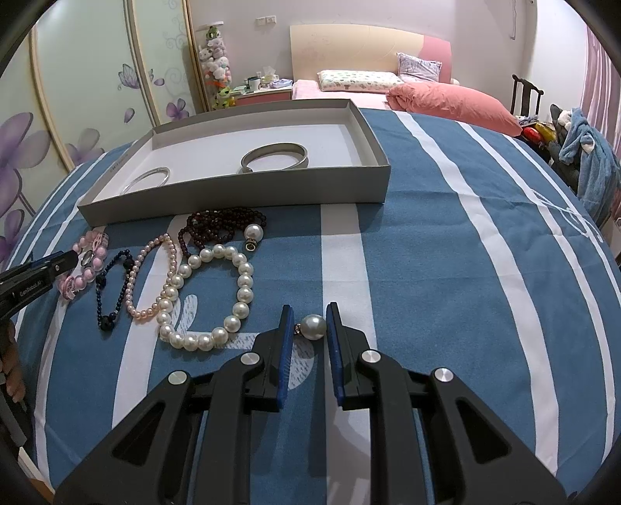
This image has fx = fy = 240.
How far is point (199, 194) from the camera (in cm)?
17.1
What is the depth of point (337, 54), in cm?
151.0
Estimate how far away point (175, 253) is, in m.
0.160
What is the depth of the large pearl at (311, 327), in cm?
12.4
